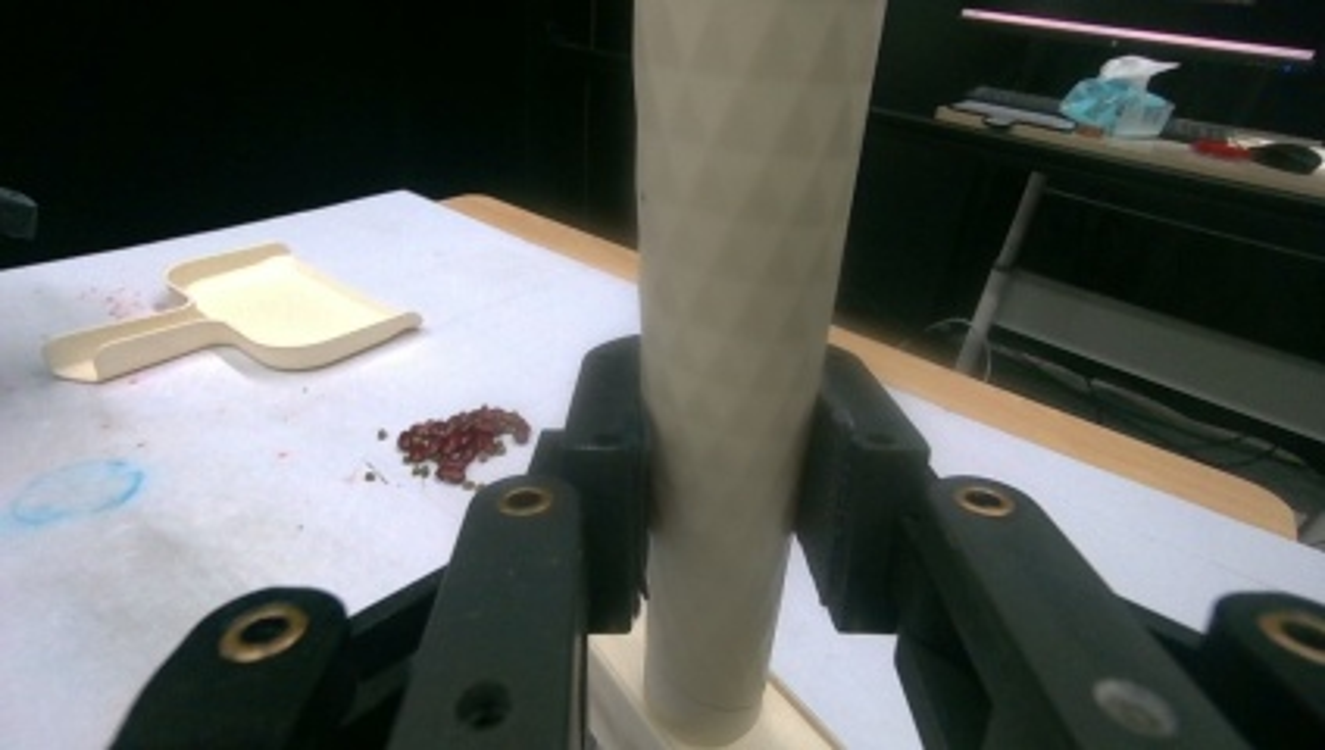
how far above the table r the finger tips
about 17.5 cm
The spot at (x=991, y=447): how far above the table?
about 0.0 cm
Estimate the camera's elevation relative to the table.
about 23.9 cm
